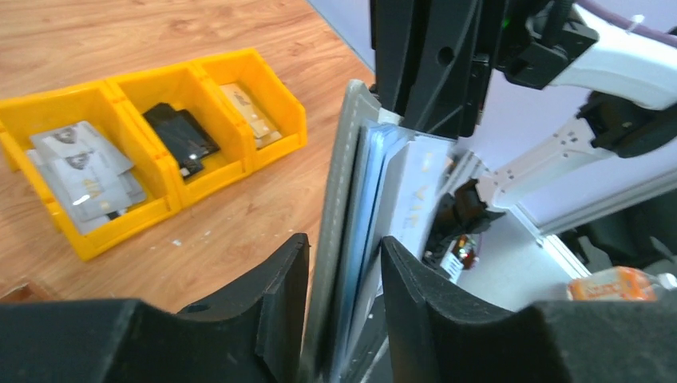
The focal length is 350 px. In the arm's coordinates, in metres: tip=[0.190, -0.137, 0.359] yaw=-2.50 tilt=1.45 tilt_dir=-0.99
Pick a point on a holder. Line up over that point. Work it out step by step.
Holder: at (348, 215)
Where the gripper would land: (207, 346)
Offset right in the picture ≈ -0.011 m, after correcting for the viewing angle (in raw pixels, the point is right of the landing spot)
Offset up in the picture ≈ -0.003 m
Picture right, in the arm's axes = (cos(yaw), sin(yaw)) = (cos(-2.50), sin(-2.50)) = (-0.801, -0.598)
Picture up, in the arm's axes = (-sin(yaw), cos(yaw)) = (0.598, -0.801)
Move = offset right * picture right + offset up * picture up = -0.011 * (-0.801, -0.598) + (-0.003) * (0.598, -0.801) = (0.007, 0.009) m
Target = tip + move = (0.190, -0.137) + (0.007, 0.009) = (0.197, -0.128) m
Distance to move = sqrt(0.007^2 + 0.009^2) = 0.011 m
Lined up already (within 0.02 m)? 0.011 < 0.02, so yes
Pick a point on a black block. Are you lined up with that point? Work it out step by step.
Black block: at (182, 140)
Where the gripper would land: (207, 346)
Offset right in the picture ≈ -0.099 m
Offset up in the picture ≈ 0.267 m
Picture right, in the arm's axes = (cos(yaw), sin(yaw)) = (cos(-2.50), sin(-2.50)) = (-0.801, -0.598)
Picture up, in the arm's axes = (-sin(yaw), cos(yaw)) = (0.598, -0.801)
Move = offset right * picture right + offset up * picture up = -0.099 * (-0.801, -0.598) + 0.267 * (0.598, -0.801) = (0.239, -0.155) m
Target = tip + move = (0.190, -0.137) + (0.239, -0.155) = (0.429, -0.292) m
Distance to move = sqrt(0.239^2 + (-0.155)^2) = 0.285 m
Lined up (within 0.02 m)? 0.285 >= 0.02, so no
